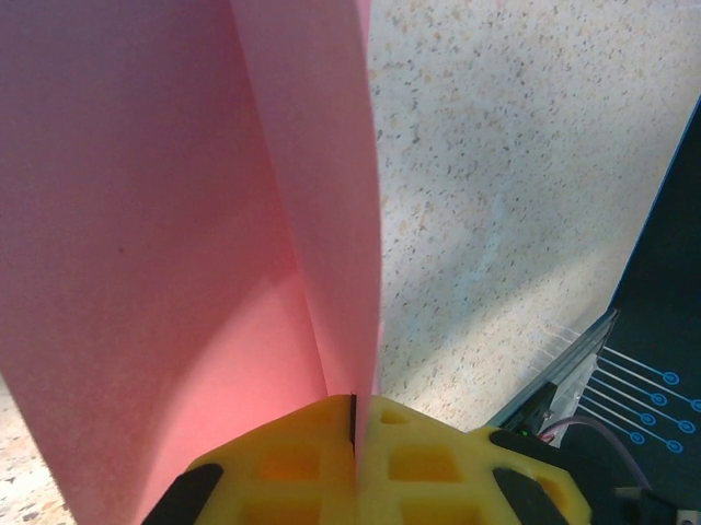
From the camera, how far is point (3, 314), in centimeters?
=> 7.8cm.
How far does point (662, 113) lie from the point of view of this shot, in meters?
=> 0.349m.
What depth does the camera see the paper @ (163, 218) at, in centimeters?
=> 9.2cm.
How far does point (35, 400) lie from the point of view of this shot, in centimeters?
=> 8.7cm.
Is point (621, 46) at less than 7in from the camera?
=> No.
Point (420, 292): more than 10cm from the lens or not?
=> Yes.
